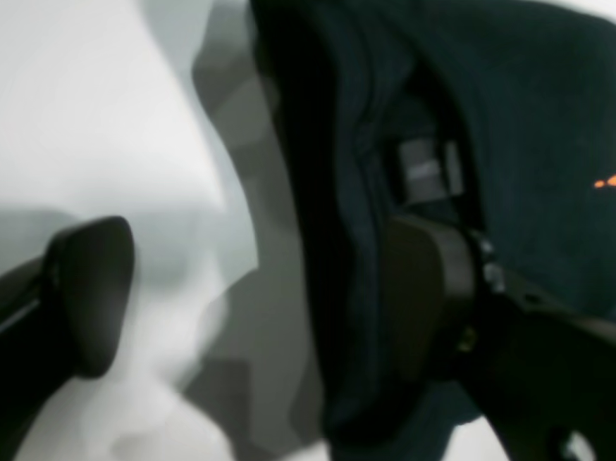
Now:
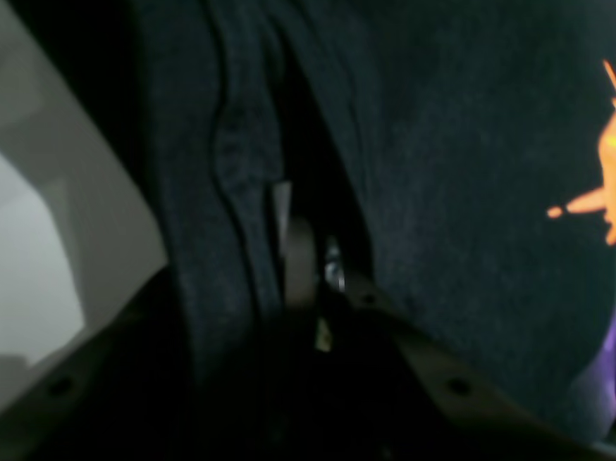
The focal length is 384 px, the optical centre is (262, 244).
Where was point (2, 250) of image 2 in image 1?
[195, 95]
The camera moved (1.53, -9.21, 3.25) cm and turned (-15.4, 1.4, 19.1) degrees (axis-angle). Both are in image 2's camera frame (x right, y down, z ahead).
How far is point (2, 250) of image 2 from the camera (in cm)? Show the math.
Same point in image 1: (195, 95)
Lens distortion: small
Without the rotation = (195, 95) rotated by (15.4, -1.4, -19.1) degrees = (104, -1)
Shift in y = -1 - 250 = -251 px
Pixels from centre = -1 - 244 = -245 px
Depth = (focal length * move down - pixels from centre * move ahead) / shift = (384 * (-9.21) - (-245) * 3.25) / (-251) = (-3536.64 - (-796.25)) / (-251) = -2740.39 / (-251) = 10.9 cm
